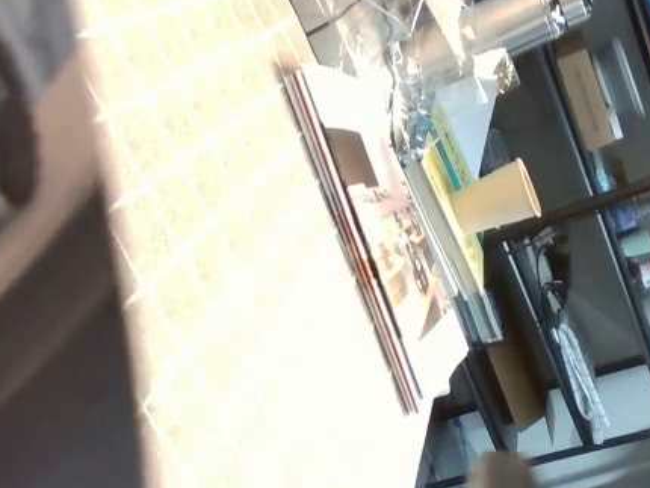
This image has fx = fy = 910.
Input: From the camera, how far is the spot at pixel (605, 89) (m)?
Output: 2.27
Input: I want to know how far the spot at pixel (2, 325) is from the camera. Report lengths in m.
Output: 0.35
Input: Find which of the spot at pixel (540, 127) and the spot at pixel (413, 387) lies farther from the camera.
Output: spot at pixel (540, 127)
Input: Depth estimate for the spot at pixel (482, 378), please. Report lengths in m.
Output: 2.24
Input: which is nearer, the spot at pixel (313, 123) or the spot at pixel (496, 366)
Output: spot at pixel (313, 123)
Input: What is the direct line distance between the spot at pixel (496, 366) and the spot at pixel (413, 387) (m)?
Output: 1.54
